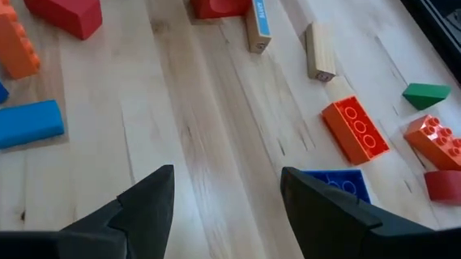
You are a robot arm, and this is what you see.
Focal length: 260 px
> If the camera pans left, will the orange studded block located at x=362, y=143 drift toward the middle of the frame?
no
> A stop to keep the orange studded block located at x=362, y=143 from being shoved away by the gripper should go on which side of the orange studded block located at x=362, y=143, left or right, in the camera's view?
right
